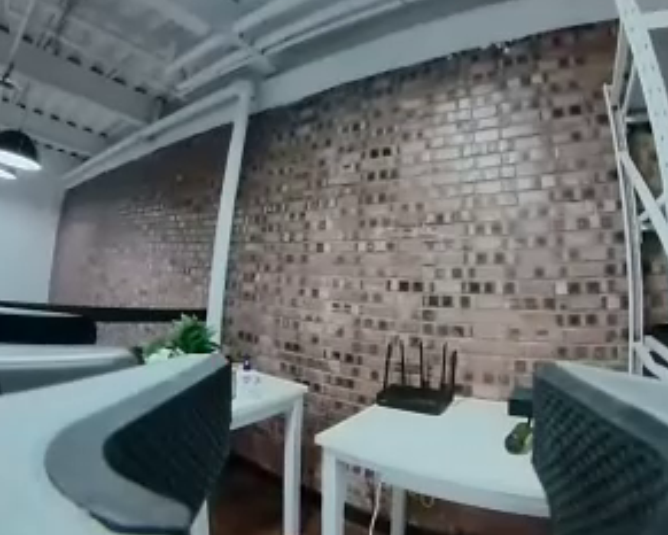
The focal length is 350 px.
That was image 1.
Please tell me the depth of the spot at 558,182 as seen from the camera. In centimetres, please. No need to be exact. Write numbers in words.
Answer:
One hundred sixteen centimetres.
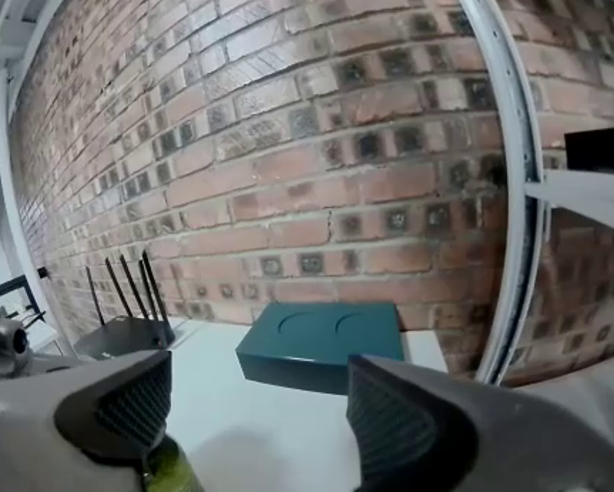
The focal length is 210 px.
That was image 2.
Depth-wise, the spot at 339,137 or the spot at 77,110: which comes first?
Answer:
The spot at 339,137.
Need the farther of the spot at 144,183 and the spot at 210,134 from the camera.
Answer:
The spot at 144,183.
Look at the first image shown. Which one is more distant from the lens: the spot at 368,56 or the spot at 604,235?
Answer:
The spot at 368,56.
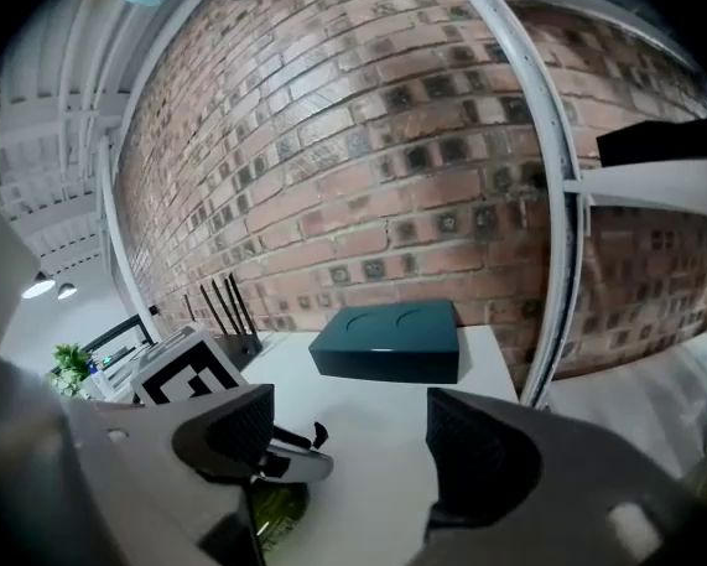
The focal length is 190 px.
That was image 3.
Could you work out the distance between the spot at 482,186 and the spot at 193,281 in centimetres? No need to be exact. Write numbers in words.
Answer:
One hundred two centimetres.
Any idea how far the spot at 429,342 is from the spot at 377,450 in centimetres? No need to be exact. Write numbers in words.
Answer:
Sixteen centimetres.
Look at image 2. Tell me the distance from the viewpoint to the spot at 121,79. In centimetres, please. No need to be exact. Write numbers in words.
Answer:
Thirty-five centimetres.
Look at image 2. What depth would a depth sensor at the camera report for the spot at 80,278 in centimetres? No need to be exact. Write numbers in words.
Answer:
Sixty-seven centimetres.
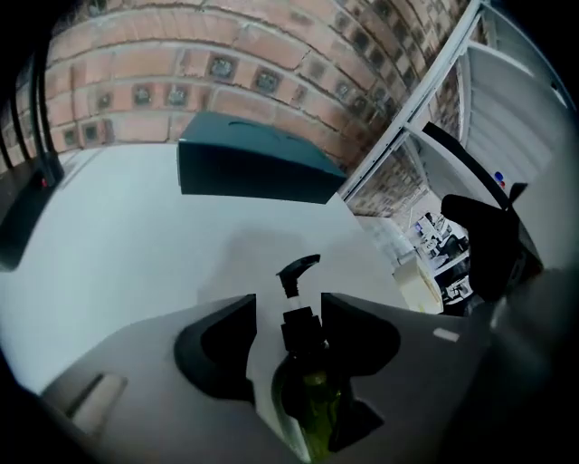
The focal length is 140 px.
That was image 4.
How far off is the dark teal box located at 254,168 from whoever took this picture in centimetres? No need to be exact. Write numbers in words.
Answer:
Fifteen centimetres.
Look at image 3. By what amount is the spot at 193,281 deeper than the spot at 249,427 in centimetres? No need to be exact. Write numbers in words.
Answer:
Sixty-two centimetres.
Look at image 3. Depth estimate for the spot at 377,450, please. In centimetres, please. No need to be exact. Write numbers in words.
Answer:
Eighteen centimetres.
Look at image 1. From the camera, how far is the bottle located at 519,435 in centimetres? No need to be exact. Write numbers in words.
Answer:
Eighty-seven centimetres.
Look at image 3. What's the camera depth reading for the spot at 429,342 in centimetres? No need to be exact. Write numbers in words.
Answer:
Twenty-four centimetres.
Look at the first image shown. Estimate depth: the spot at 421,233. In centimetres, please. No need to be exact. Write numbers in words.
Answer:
One hundred fifty-two centimetres.
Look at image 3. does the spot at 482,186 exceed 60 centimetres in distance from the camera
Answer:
No.
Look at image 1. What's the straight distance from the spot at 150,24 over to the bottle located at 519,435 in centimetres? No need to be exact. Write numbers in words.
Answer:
Three hundred nineteen centimetres.
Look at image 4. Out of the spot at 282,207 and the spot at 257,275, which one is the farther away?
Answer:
The spot at 282,207.
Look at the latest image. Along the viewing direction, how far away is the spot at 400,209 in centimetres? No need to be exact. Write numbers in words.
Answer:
One hundred one centimetres.
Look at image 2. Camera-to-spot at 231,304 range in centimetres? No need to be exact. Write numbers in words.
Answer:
Forty-seven centimetres.
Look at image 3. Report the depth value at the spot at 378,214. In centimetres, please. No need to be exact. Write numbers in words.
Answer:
Thirty-four centimetres.
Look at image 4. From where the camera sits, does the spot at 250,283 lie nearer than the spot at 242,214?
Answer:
Yes.
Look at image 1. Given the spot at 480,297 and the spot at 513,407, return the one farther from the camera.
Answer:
The spot at 480,297.
